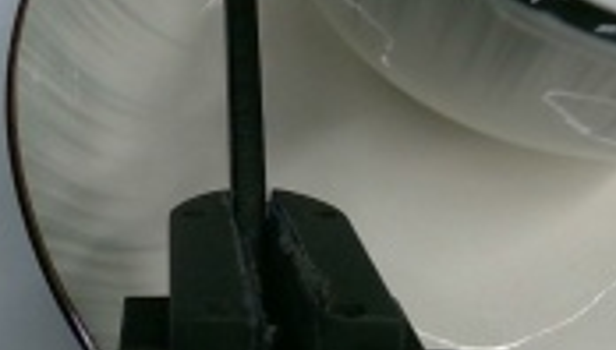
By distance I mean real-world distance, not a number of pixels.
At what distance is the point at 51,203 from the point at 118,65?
1.55 inches

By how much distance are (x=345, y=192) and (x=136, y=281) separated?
0.153 ft

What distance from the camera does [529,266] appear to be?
148 millimetres

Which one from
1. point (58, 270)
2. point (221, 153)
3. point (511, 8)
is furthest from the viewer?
point (221, 153)

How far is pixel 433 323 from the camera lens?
0.139 meters

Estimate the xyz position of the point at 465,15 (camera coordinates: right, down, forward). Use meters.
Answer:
(0.019, -0.019, 0.100)

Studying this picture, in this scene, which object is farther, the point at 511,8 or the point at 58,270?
the point at 58,270

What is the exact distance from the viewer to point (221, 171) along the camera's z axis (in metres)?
0.148

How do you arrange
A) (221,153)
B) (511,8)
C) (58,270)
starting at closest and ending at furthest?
1. (511,8)
2. (58,270)
3. (221,153)

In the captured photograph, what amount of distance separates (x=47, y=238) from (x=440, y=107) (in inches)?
2.57

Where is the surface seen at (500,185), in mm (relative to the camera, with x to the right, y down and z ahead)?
(36, 2, 155)

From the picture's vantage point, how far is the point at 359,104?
0.520 ft

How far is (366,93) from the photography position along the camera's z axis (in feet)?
0.524

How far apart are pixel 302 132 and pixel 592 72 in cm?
6.5

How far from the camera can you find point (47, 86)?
4.93 inches

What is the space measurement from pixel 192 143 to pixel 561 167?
0.072 m

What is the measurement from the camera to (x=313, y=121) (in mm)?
156

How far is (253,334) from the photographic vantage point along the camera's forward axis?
78 millimetres

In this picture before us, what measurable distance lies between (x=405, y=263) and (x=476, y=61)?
0.048 m

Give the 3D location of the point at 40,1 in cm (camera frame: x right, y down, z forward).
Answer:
(-4.6, -3.0, 12.8)

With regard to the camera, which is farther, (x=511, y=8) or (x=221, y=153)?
(x=221, y=153)

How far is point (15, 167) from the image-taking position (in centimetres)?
11.0
